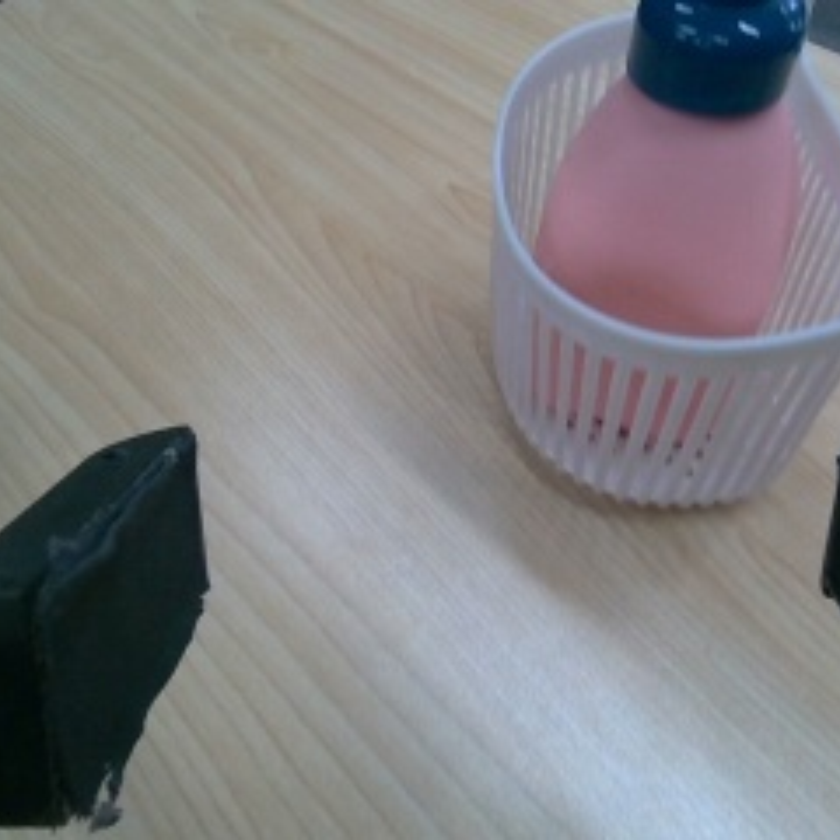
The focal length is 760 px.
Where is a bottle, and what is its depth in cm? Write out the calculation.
Pixel: (673, 197)
Edge pixels: (579, 130), (797, 181)
Size in pixels = √((797 − 579)² + (181 − 130)²) = 224 px
Physical size ≈ 5.5 cm
Distance from the camera = focal length × physical size / size in pixels = 760 × 5.5 / 224 = 18.7 cm
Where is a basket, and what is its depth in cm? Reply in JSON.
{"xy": [712, 400], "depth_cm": 18.1}
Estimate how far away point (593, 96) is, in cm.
24.8
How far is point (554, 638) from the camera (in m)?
0.221
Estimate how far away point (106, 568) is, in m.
0.070
